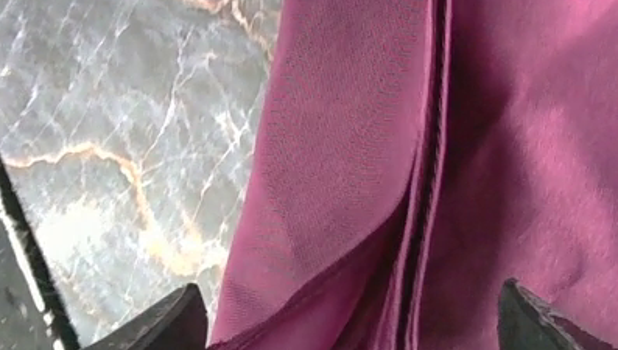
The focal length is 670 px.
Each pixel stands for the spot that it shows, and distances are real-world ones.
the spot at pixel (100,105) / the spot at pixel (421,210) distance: 130 mm
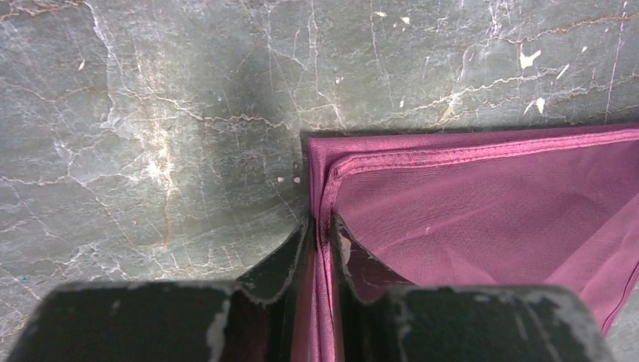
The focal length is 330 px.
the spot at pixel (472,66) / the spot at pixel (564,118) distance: 66 mm
